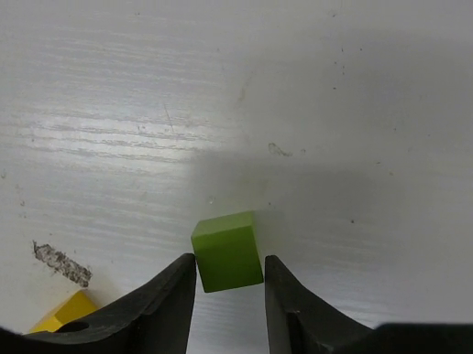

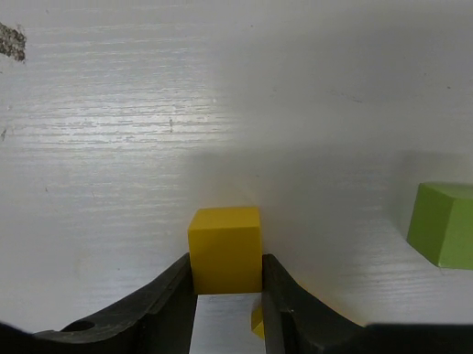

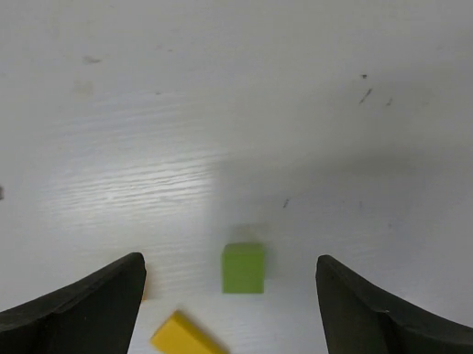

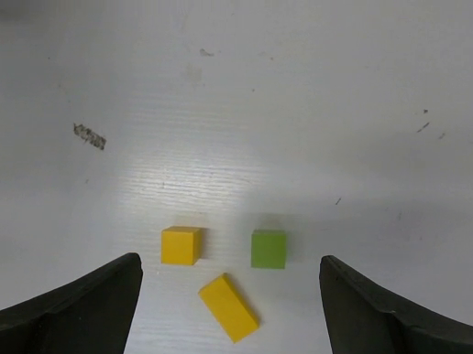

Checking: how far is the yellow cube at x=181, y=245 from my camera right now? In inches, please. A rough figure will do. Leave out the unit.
10
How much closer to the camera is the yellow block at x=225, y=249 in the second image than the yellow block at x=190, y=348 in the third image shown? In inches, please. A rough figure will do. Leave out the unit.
5
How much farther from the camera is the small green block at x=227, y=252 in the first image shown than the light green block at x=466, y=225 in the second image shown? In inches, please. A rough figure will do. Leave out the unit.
1
